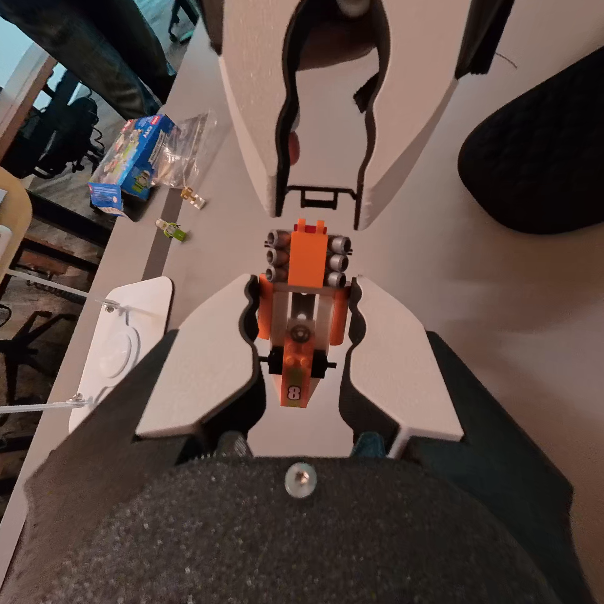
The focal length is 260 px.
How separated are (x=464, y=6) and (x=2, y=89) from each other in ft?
9.026

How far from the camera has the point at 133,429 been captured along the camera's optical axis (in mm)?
62

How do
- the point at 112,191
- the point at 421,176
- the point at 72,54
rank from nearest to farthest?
the point at 421,176
the point at 112,191
the point at 72,54

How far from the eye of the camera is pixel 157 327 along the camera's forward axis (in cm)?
36.7

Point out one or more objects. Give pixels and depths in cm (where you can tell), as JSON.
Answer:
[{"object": "pale worktop", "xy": [501, 324], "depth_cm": 19.4}, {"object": "orange lego car", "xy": [302, 310], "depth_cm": 13.3}, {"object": "clear bag", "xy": [185, 147]}]

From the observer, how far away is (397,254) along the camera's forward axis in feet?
0.810

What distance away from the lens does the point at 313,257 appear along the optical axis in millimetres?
119

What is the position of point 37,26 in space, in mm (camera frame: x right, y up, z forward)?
(-947, 990, 948)

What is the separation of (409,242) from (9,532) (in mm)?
653

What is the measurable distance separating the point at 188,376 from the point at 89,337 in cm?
49.0

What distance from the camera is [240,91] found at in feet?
0.299

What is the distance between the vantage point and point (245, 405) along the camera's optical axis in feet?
0.230

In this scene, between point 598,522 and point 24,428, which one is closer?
point 598,522

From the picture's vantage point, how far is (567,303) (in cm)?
18.0

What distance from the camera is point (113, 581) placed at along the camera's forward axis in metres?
0.039

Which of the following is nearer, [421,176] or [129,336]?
[421,176]

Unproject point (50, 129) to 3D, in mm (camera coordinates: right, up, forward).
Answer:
(-1314, 905, 1391)

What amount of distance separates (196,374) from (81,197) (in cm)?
344.7
